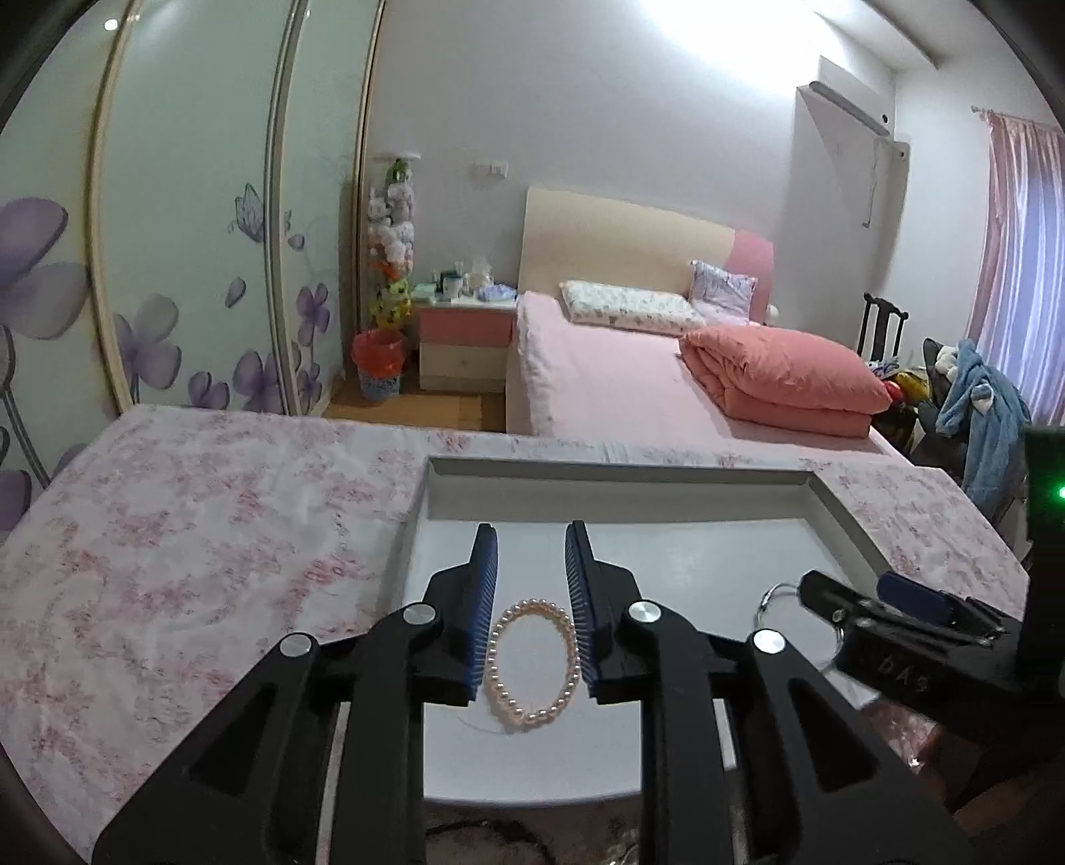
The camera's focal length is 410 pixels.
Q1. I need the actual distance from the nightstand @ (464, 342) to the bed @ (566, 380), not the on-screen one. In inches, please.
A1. 32.0

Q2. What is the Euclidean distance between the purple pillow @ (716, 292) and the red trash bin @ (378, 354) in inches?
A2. 68.7

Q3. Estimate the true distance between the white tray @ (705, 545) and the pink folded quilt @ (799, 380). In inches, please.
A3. 41.7

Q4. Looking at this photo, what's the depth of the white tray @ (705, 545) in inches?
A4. 10.3

